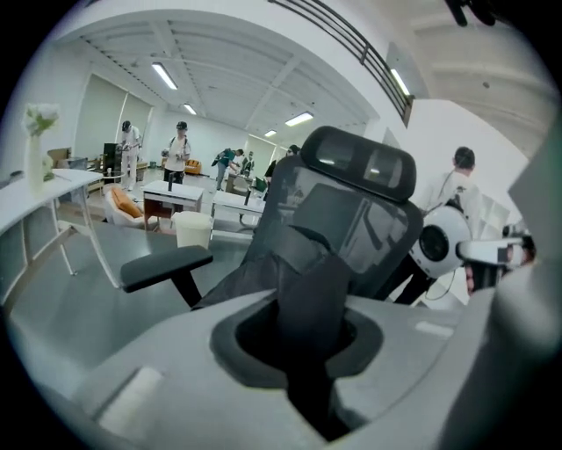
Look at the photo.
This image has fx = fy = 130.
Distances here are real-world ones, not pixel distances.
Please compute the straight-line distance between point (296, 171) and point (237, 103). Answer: 4.240 m
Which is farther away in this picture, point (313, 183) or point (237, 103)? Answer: point (237, 103)
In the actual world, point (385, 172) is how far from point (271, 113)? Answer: 4.245 m
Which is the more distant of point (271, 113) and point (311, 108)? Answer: point (271, 113)
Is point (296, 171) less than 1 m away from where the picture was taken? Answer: yes
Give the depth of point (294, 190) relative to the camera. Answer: 0.442 m
